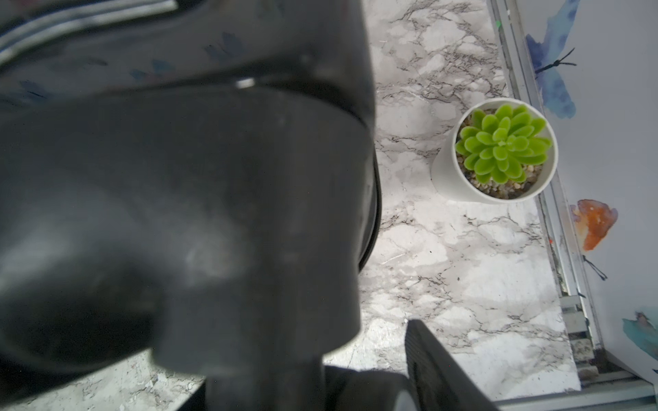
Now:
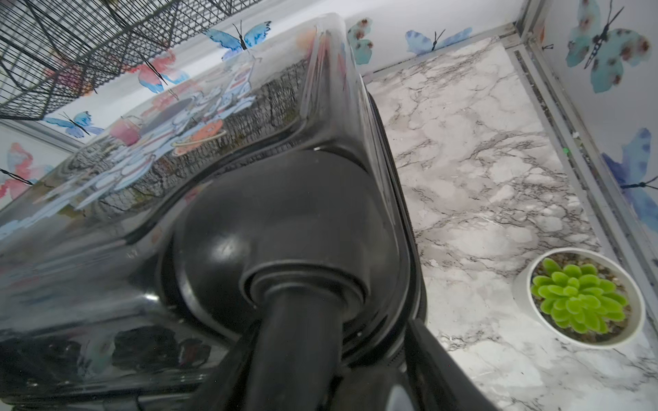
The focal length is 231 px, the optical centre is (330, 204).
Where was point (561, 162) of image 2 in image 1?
[494, 31]
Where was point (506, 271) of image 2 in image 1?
[427, 151]
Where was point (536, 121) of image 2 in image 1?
out of view
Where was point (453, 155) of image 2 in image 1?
[384, 14]
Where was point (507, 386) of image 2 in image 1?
[415, 266]
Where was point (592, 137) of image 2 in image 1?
[520, 18]
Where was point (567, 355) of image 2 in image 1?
[471, 229]
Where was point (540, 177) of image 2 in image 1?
[472, 47]
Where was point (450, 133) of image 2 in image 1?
out of view
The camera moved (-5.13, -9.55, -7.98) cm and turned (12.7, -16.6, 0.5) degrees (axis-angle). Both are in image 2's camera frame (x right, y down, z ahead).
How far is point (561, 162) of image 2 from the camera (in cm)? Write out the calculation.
Same point in image 1: (494, 31)
Lens distortion: small, but non-square pixels can throw off triangulation
Depth ≈ 36.0 cm
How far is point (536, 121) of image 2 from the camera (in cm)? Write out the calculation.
Same point in image 1: out of view, so can't triangulate
Depth ≈ 38.7 cm
